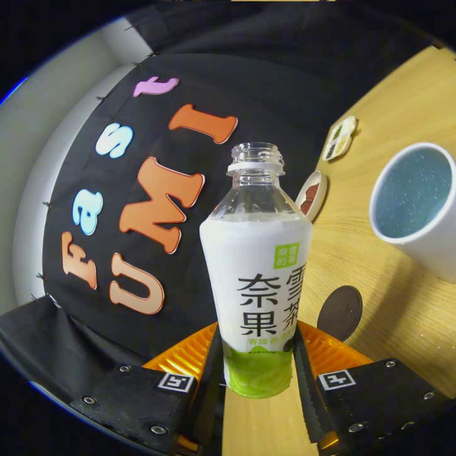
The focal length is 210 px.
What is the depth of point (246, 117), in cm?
71.9
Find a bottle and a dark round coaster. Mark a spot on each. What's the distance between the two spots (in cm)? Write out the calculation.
Bottle: at (256, 230), depth ≈ 8.3 cm
Dark round coaster: at (341, 312), depth ≈ 19.2 cm
Gap across the image ≈ 12.9 cm
Depth gap = 19.2 - 8.3 = 10.9 cm
Distance = sqrt(gap across the image^2 + depth gap^2) = sqrt(12.9^2 + 10.9^2) = 16.9 cm
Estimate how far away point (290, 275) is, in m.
0.09
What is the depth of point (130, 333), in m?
0.75
